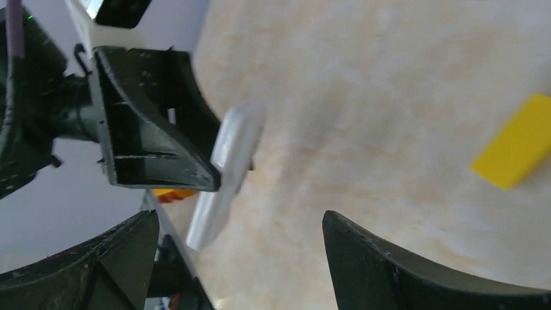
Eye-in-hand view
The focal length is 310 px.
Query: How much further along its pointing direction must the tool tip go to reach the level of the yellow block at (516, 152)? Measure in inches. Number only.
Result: 1.7
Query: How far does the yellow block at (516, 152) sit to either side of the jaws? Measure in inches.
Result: right by 6.3
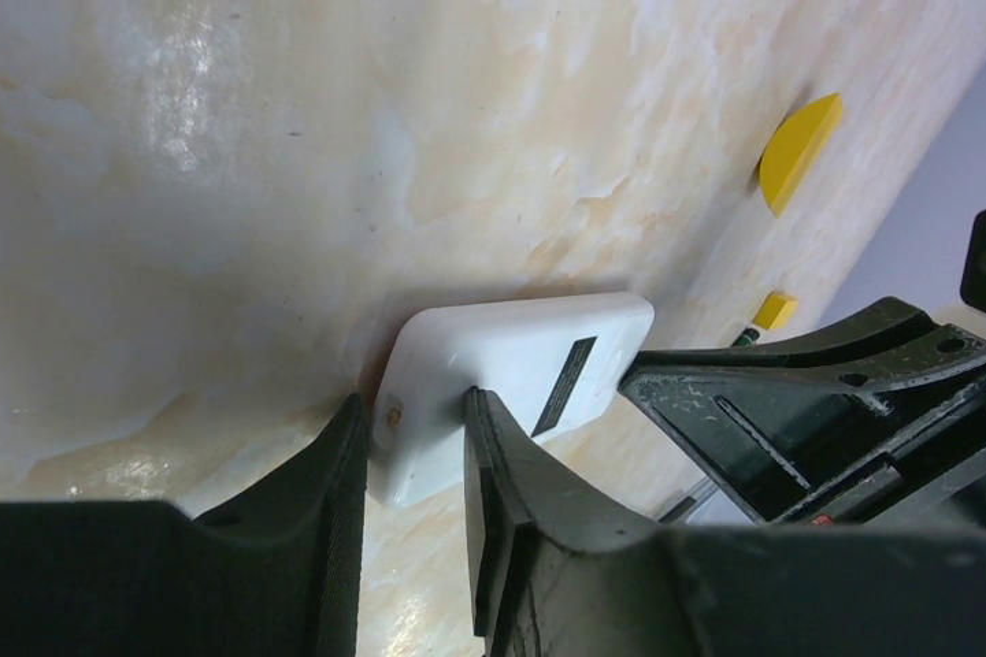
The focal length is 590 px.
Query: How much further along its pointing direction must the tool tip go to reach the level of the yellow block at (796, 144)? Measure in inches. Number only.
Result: 5.8
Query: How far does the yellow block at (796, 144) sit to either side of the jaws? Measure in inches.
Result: right by 6.4
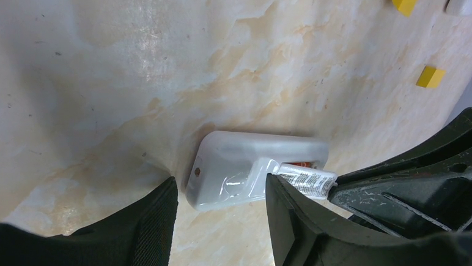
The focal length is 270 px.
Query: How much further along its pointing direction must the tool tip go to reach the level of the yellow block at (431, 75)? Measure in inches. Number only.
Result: 7.9
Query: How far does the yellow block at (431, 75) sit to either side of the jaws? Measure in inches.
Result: right by 10.3
